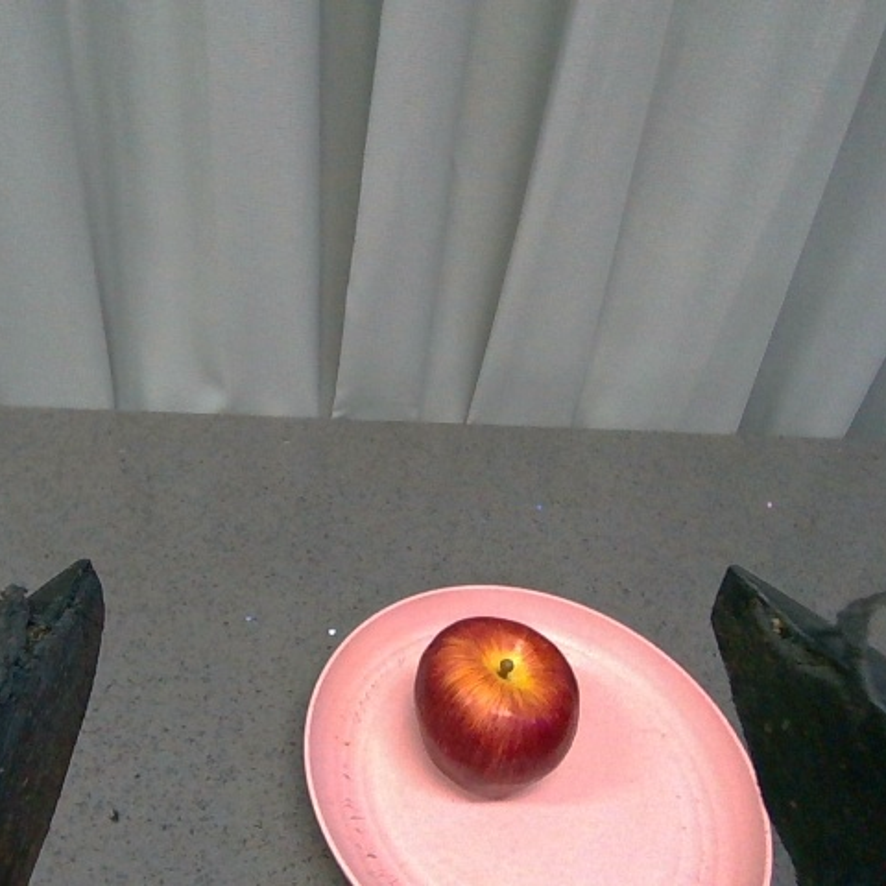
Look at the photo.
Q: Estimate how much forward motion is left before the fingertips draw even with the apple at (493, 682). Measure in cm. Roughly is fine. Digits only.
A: 17
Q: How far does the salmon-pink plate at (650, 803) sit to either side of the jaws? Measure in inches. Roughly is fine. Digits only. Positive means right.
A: +6
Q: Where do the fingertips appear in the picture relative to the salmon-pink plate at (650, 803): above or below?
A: above
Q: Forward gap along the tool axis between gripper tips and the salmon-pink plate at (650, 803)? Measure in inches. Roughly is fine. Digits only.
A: 6
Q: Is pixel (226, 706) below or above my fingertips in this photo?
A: below
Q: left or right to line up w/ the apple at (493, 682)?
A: right
